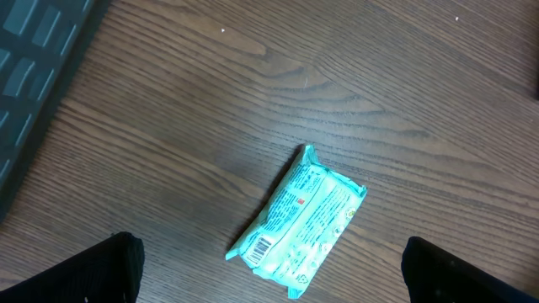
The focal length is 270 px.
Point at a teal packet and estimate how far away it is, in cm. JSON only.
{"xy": [283, 247], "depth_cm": 24.6}
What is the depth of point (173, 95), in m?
0.25
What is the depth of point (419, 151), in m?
0.28
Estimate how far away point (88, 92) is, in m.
0.24
